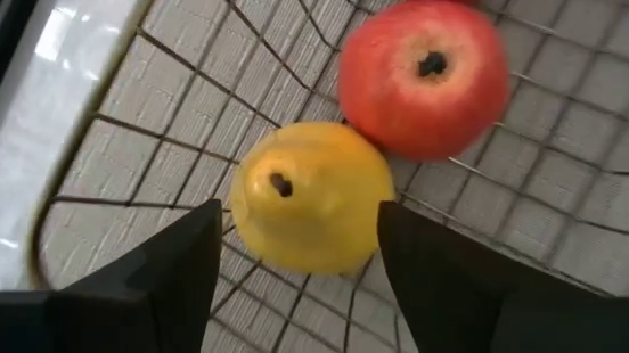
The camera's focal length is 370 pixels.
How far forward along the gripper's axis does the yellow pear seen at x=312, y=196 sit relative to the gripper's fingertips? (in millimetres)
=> About 22 millimetres
